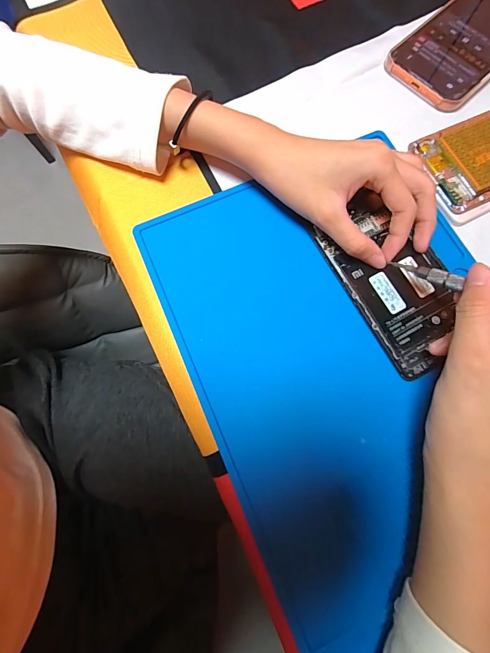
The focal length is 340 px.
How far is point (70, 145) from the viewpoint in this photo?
24.8cm

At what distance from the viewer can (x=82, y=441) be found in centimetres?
38.4

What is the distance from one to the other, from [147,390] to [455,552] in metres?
0.29

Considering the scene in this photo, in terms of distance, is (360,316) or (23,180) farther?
(23,180)

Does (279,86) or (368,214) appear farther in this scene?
(279,86)

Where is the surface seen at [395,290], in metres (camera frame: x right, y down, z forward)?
(0.109, -0.031, 0.246)

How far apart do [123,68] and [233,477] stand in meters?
0.30

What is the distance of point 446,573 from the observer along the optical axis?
0.593 ft

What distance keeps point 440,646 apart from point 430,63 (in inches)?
15.89

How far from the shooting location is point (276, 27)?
287mm

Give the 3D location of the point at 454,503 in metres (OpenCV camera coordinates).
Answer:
(0.100, 0.081, 0.180)

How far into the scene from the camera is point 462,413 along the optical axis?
0.18 meters

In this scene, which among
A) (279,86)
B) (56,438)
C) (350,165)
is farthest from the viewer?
(56,438)

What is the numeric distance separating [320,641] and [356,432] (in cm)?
11.1

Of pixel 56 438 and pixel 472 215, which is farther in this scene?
pixel 56 438

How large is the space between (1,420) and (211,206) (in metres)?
0.35

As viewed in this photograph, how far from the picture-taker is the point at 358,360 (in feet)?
0.80

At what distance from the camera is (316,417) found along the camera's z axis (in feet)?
0.79

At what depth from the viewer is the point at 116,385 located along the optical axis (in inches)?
15.89

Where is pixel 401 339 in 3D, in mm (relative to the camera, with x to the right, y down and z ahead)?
(109, 4, 241)

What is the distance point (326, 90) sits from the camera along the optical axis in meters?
0.28

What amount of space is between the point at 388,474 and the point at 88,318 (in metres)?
0.44

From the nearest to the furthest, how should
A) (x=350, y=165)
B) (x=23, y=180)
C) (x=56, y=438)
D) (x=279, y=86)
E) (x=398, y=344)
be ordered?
(x=350, y=165), (x=398, y=344), (x=279, y=86), (x=56, y=438), (x=23, y=180)
